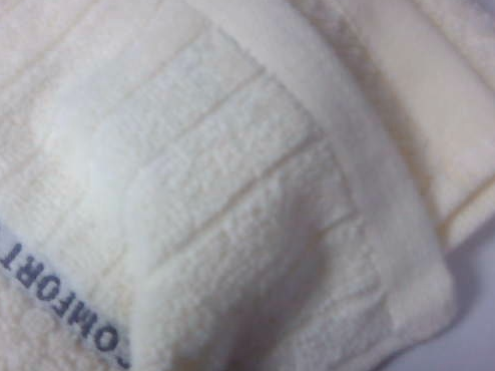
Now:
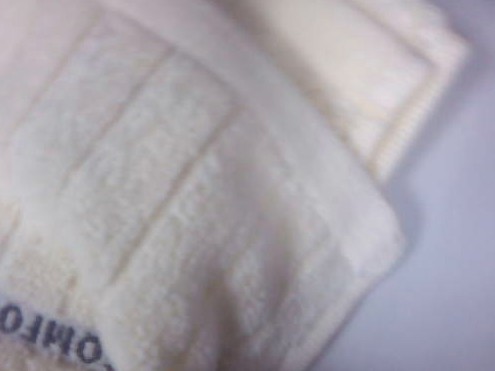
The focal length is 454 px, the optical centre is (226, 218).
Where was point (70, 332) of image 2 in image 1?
moved
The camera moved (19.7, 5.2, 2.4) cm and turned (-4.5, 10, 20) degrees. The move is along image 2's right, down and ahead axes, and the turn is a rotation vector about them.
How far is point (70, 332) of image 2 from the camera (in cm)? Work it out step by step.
In image 1: it moved, so can't triangulate
Depth ≈ 10.1 cm
